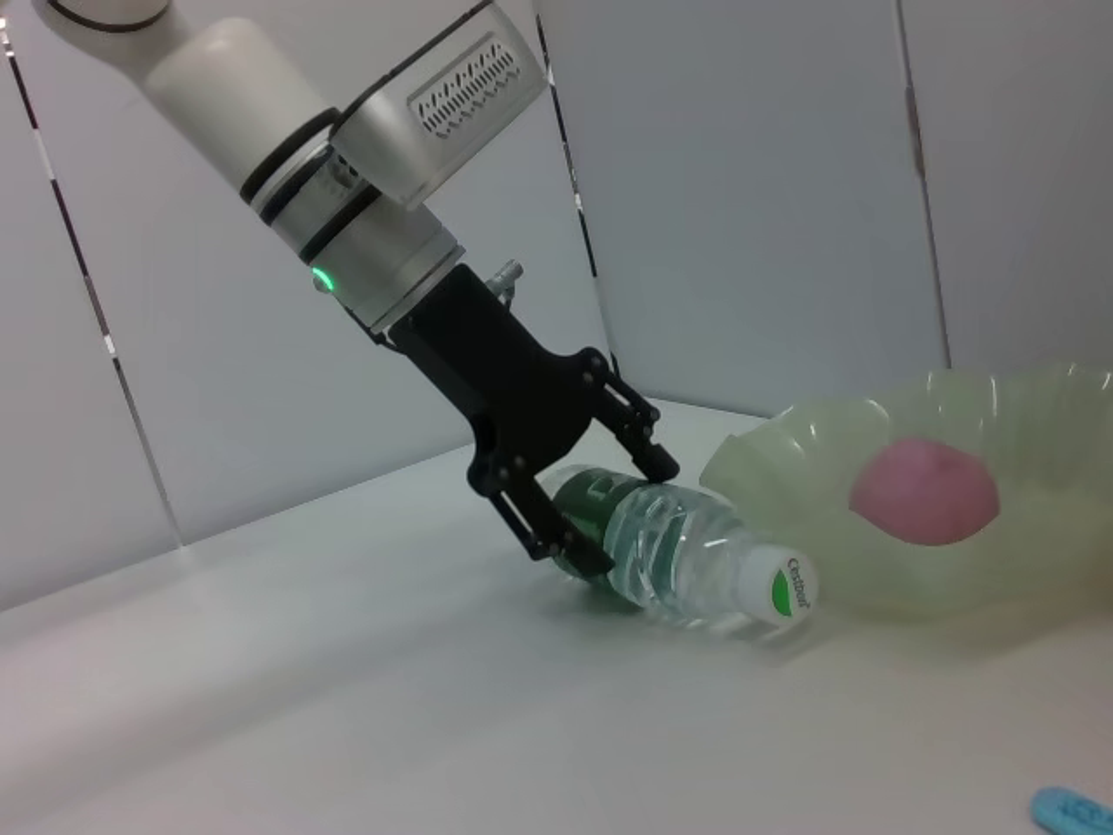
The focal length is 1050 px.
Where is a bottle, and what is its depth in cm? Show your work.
Pixel: (696, 557)
Edge pixels: (585, 534), (818, 586)
Apparent span = √((818 − 585)² + (586 − 534)²) = 239 px
Actual span ≈ 11.3 cm
Depth = focal length × actual span / apparent span = 1050 × 11.3 / 239 = 49.6 cm
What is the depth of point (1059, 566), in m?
0.432
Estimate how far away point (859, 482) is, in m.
0.508
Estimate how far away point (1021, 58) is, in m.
0.506
